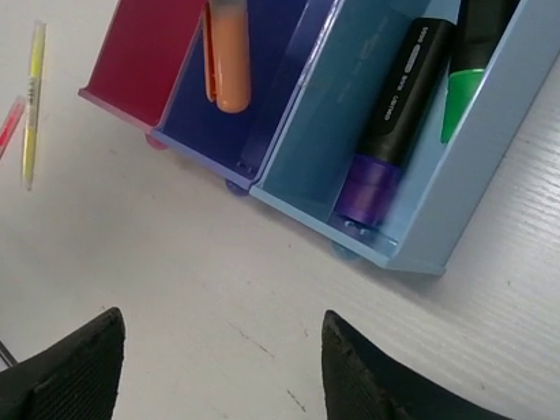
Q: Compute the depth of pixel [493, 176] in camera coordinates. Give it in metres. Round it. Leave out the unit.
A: 0.26
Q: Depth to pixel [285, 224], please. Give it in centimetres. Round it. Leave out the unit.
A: 32
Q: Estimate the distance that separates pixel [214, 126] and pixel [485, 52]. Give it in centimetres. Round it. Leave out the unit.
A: 15
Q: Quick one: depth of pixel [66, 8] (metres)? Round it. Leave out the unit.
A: 0.48
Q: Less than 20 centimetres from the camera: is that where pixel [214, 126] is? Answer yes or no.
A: No
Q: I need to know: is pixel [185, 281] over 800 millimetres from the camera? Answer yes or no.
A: No
